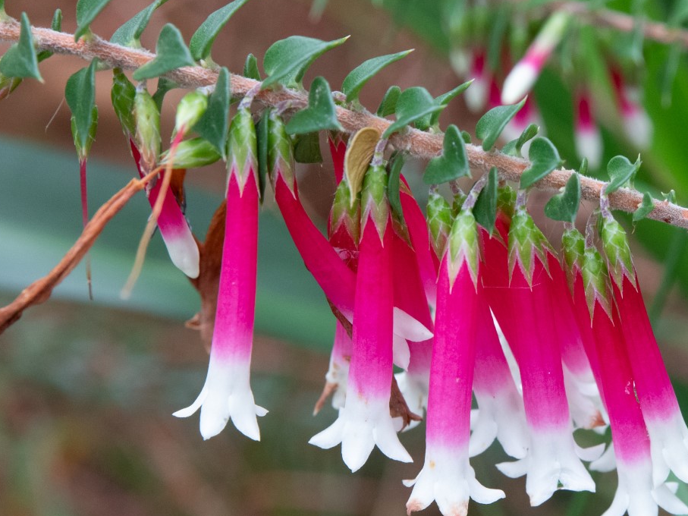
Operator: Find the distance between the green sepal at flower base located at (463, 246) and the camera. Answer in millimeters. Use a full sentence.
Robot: The distance from the camera to the green sepal at flower base located at (463, 246) is 88 mm.
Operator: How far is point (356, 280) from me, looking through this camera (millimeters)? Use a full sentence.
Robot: The depth of point (356, 280) is 93 mm.
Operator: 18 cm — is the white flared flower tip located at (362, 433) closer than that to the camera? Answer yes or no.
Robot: Yes.
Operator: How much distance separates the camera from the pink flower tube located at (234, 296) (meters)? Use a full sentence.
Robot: The distance between the lens and the pink flower tube located at (234, 296) is 0.091 m.
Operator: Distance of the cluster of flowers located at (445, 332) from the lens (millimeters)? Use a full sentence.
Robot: From the lens, the cluster of flowers located at (445, 332) is about 91 mm away.
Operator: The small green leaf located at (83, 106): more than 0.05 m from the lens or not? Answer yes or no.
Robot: Yes.
